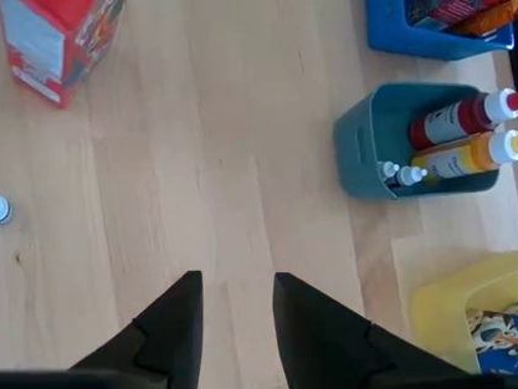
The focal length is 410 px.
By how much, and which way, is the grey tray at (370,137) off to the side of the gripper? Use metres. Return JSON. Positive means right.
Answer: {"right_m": 0.129}
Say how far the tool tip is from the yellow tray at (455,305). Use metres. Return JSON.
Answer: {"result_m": 0.342}
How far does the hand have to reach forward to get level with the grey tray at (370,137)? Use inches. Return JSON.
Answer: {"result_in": 9.8}
